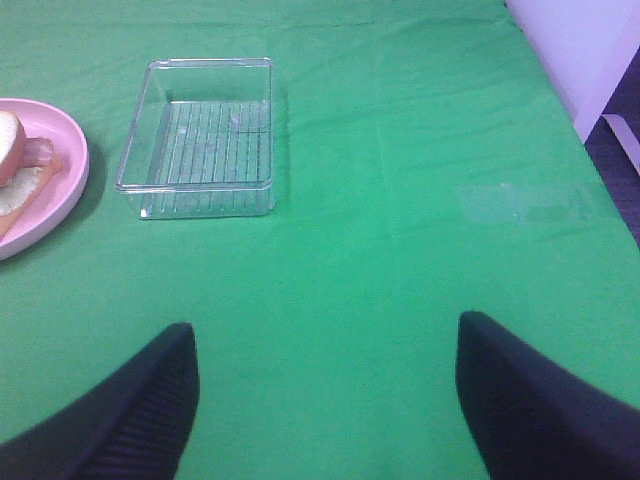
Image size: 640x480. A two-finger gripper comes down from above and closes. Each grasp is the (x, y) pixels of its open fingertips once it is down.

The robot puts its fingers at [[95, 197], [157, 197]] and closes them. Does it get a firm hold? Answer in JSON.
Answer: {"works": false, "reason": "off_balance"}

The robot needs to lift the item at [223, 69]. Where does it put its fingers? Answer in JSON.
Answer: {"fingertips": [[112, 155], [166, 159]]}

